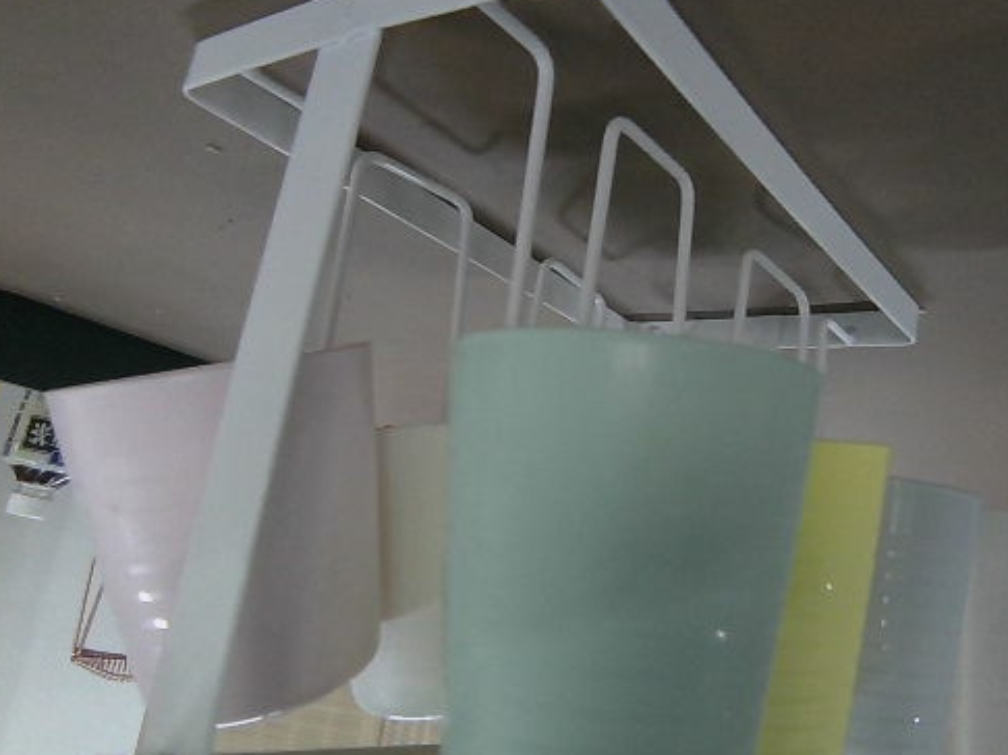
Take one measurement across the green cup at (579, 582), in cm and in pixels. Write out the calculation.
Real span ~ 6.0 cm
Endpoints: (449, 576), (785, 592)
Span in the image = sqrt((785 - 449)**2 + (592 - 576)**2) = 336 px
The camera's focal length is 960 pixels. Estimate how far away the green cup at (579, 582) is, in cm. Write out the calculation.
Depth = focal length * real span / span in the image = 960 * 6.0 / 336 = 17.1 cm
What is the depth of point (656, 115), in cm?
25.5
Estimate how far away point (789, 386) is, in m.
0.170
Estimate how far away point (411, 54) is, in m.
0.244
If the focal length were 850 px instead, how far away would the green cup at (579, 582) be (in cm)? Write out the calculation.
Depth = focal length * real span / span in the image = 850 * 6.0 / 336 = 15.2 cm
